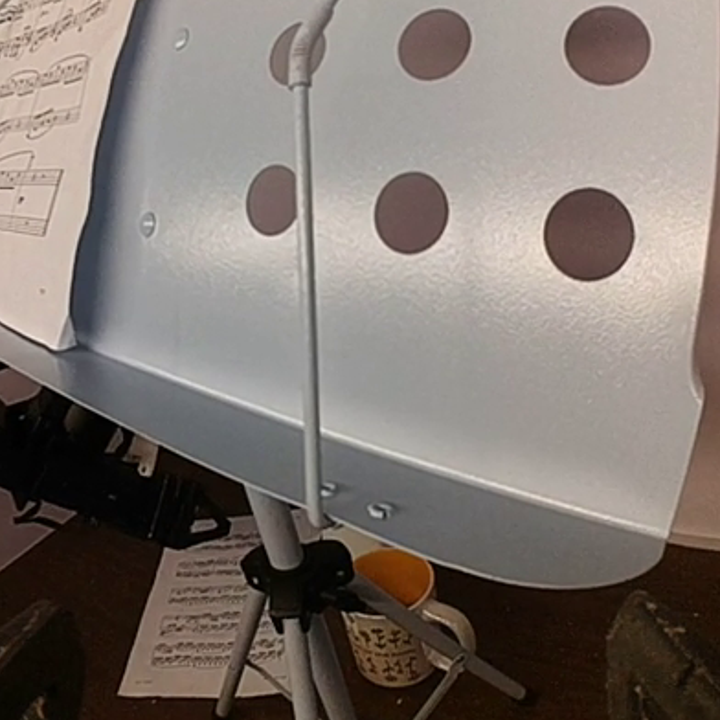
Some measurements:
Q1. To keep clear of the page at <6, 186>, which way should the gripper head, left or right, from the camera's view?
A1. right

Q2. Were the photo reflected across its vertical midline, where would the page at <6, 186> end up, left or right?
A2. right

